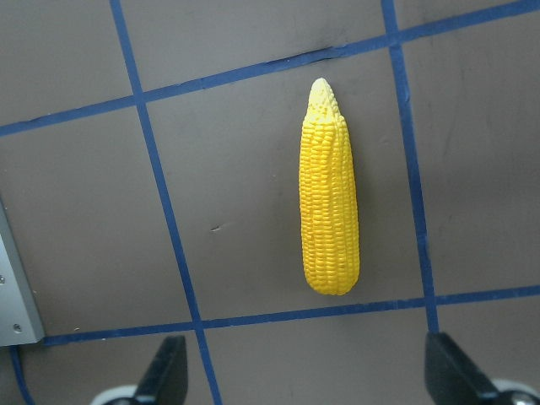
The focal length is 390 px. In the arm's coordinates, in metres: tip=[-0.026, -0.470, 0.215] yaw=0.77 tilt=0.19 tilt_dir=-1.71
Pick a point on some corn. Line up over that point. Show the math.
Corn: at (329, 210)
Going straight down, the gripper lands at: (318, 227)
Error right in the picture ≈ 0.009 m
Error up in the picture ≈ 0.015 m
Picture right, in the arm's axes = (cos(yaw), sin(yaw)) = (cos(0.77), sin(0.77)) = (0.718, 0.696)
Picture up, in the arm's axes = (-sin(yaw), cos(yaw)) = (-0.696, 0.718)
Move = error right × picture right + error up × picture up = 0.009 × (0.718, 0.696) + 0.015 × (-0.696, 0.718) = (-0.004, 0.017) m
New position = tip + move = (-0.026, -0.470) + (-0.004, 0.017) = (-0.030, -0.453) m
Distance to move = √((-0.004)² + 0.017²) = 0.017 m
Lined up before moving (within 0.02 m)? 0.017 < 0.02, so yes
